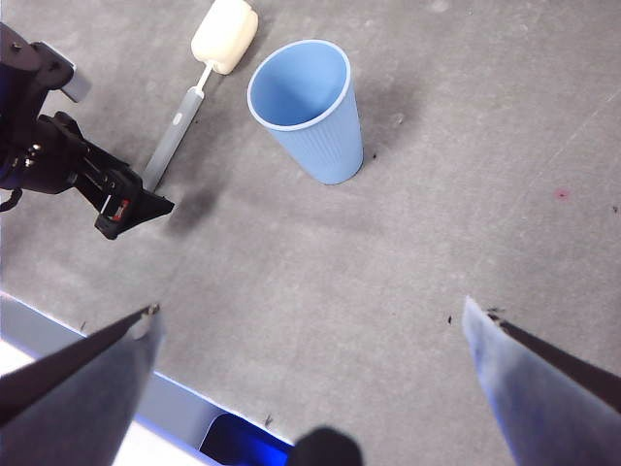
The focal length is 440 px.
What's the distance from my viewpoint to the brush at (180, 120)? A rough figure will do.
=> 19 in
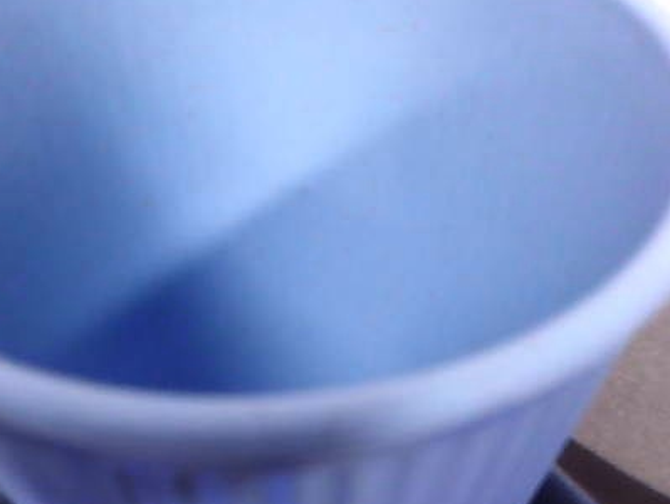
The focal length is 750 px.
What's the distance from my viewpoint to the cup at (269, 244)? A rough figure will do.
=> 5 in
